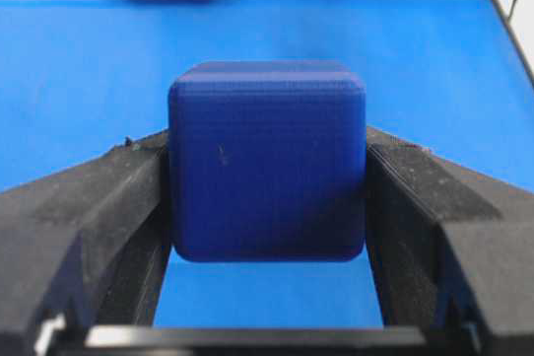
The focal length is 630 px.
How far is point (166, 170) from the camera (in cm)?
14.4
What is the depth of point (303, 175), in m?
0.134
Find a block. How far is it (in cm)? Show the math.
Position in the image: (268, 134)
Opposite edges: (169, 161), (365, 161)
Size in the image = 365 - 169 = 196 px
Real size ≈ 4.2 cm
Depth = focal length × real size / size in the image = 630 × 4.2 / 196 = 13.5 cm
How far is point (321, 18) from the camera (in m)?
0.583
